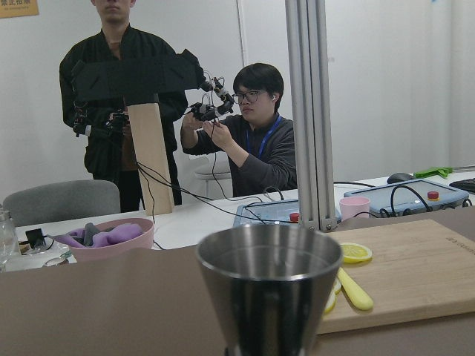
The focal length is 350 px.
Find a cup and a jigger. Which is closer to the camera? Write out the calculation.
Cup: pixel (352, 205), depth ~ 85.4 cm
Jigger: pixel (284, 265), depth ~ 13.3 cm
Compare the depths: 13.3 < 85.4
Closer: jigger
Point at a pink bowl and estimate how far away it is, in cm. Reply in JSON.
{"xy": [144, 241], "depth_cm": 78.7}
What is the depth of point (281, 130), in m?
1.488
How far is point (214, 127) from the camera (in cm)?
132.7
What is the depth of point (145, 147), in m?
1.201
